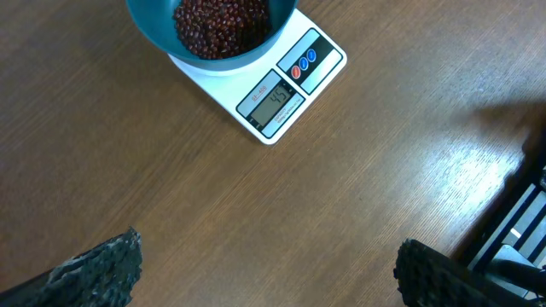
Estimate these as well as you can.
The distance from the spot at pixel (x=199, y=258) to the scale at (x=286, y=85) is 23.2 centimeters.
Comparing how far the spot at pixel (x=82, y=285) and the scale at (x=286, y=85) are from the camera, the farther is the scale at (x=286, y=85).
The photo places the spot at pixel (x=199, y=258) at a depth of 32.8 centimeters.
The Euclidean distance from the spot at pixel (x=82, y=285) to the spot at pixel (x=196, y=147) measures 28.5 centimeters.
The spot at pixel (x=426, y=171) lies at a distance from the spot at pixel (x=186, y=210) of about 30.1 centimeters.
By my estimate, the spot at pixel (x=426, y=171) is 34.5 centimeters from the camera.
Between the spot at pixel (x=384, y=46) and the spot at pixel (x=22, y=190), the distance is 49.1 centimeters.
